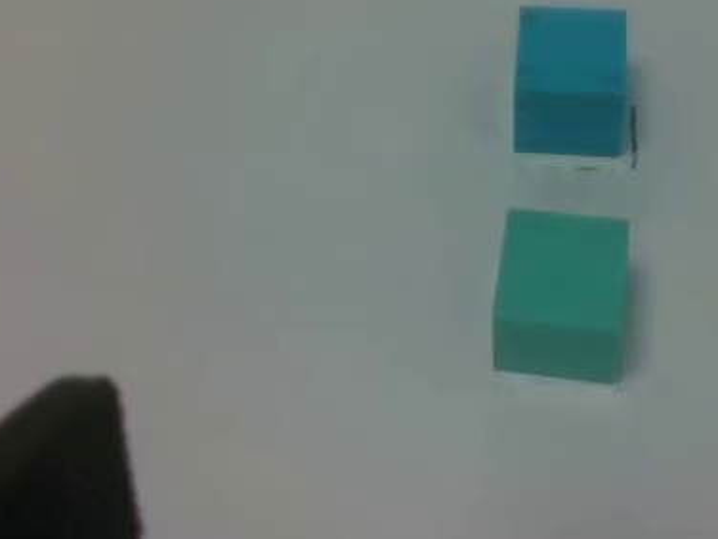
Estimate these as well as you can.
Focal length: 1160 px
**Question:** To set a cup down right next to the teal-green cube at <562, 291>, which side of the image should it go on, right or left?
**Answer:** right

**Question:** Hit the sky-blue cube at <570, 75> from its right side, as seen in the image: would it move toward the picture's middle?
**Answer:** yes

